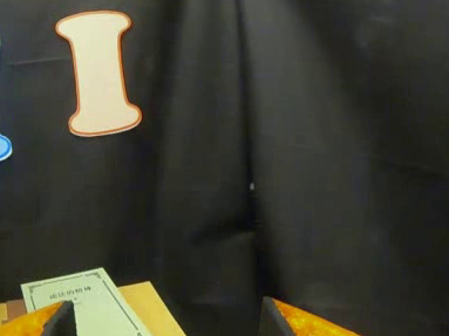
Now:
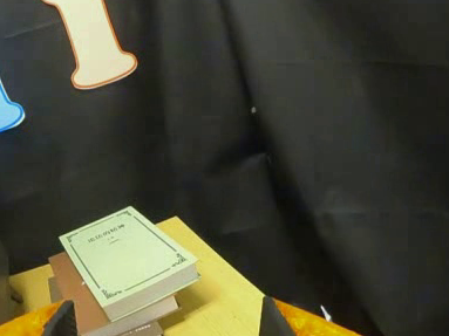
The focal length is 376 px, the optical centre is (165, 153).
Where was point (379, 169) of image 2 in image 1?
[368, 267]
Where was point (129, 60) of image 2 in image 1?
[133, 113]
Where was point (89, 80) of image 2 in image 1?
[87, 127]
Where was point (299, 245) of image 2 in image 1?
hidden
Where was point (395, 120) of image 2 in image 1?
[397, 220]
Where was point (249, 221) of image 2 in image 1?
[221, 295]
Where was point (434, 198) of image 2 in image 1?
[418, 304]
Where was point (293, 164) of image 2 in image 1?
[280, 246]
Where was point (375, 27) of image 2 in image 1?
[399, 120]
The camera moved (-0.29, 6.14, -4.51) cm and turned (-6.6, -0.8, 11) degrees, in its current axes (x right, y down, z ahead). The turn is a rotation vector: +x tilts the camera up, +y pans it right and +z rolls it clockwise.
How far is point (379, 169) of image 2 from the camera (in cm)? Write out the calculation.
Same point in image 1: (368, 267)
Lens distortion: too large to triangulate
Depth by eye: about 68.2 cm
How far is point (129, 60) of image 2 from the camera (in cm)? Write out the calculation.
Same point in image 1: (133, 113)
Lens distortion: too large to triangulate
Depth by eye: about 83.7 cm
